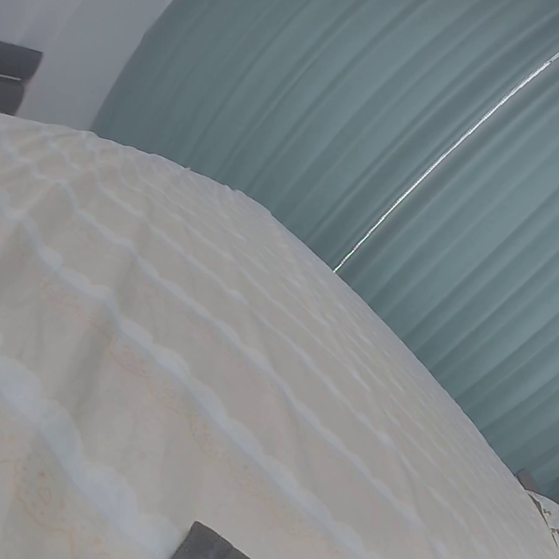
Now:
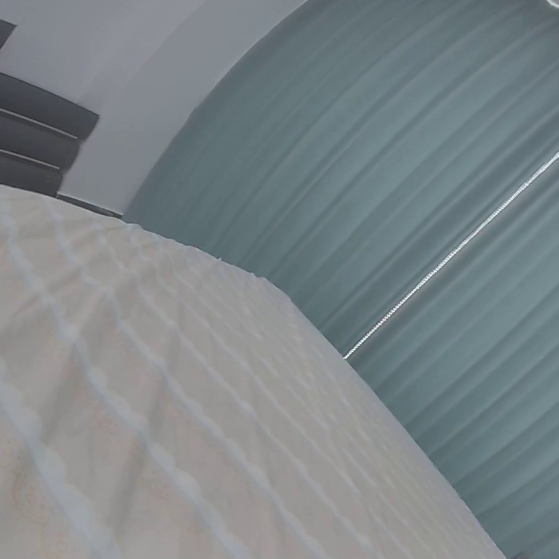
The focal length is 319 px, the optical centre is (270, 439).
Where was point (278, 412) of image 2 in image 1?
[272, 303]
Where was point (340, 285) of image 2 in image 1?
[323, 196]
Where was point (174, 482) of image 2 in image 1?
[154, 359]
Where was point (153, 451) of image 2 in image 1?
[123, 325]
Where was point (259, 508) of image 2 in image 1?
[265, 393]
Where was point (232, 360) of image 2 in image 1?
[213, 250]
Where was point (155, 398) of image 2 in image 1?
[124, 275]
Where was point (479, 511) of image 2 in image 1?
[480, 427]
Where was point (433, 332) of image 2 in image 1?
[426, 240]
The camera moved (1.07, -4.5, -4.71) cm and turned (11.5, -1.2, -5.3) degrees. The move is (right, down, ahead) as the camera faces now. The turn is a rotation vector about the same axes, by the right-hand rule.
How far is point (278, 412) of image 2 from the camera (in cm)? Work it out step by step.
Same point in image 1: (272, 303)
Lens distortion: too large to triangulate
Depth ≈ 40.8 cm
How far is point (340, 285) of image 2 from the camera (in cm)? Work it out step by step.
Same point in image 1: (323, 196)
Lens distortion: too large to triangulate
Depth ≈ 134.2 cm
